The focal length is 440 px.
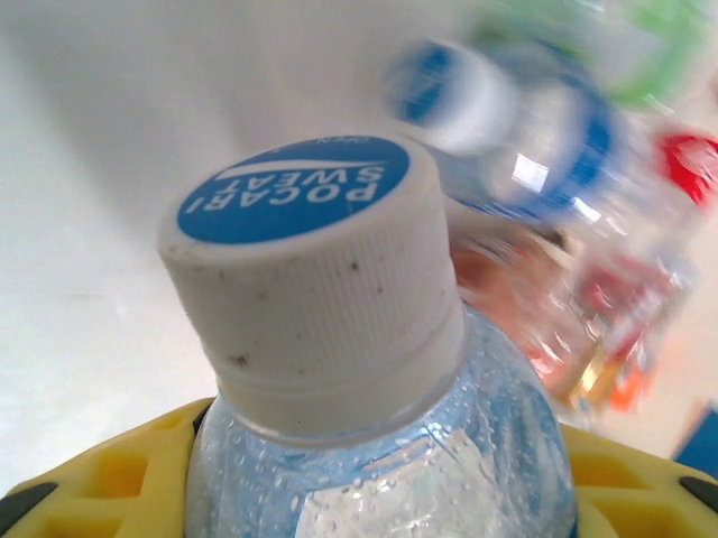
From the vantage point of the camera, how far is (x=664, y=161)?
319 mm

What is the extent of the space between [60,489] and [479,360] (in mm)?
66

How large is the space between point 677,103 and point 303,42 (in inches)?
13.63

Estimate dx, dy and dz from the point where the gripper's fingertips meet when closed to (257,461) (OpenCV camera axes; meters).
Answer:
(-0.017, -0.005, -0.025)

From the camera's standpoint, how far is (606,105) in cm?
15.6

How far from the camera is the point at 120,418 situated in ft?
0.501

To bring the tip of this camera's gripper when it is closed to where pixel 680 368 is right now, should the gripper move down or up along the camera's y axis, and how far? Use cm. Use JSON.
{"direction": "down", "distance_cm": 10.5}

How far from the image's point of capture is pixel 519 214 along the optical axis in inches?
6.48

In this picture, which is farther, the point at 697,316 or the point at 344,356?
the point at 697,316

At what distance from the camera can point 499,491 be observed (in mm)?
66

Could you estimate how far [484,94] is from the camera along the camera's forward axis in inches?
4.99

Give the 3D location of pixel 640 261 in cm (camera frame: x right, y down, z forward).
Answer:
(21.5, -0.5, 33.5)

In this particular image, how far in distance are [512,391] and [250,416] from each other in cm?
4.3

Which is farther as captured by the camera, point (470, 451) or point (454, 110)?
point (454, 110)

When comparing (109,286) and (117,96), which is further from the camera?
(109,286)

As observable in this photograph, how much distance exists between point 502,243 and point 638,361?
19.39 inches

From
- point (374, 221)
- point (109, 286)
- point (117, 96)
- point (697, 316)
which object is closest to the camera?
point (374, 221)

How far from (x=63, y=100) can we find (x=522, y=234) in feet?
0.678

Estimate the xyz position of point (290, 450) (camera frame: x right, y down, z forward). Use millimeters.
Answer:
(-11, 28, 67)

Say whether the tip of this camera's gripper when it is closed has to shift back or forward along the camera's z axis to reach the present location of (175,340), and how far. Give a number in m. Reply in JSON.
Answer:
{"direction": "forward", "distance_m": 0.059}

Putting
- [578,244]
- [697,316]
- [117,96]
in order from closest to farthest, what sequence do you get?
[117,96] < [578,244] < [697,316]

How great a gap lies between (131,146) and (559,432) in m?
0.120

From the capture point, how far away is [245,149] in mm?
138

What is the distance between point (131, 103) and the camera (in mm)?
112

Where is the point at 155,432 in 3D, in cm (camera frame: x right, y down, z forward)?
(-3.7, 2.9, 7.9)

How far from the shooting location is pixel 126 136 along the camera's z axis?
4.52 inches

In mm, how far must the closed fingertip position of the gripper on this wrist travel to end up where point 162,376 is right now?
95
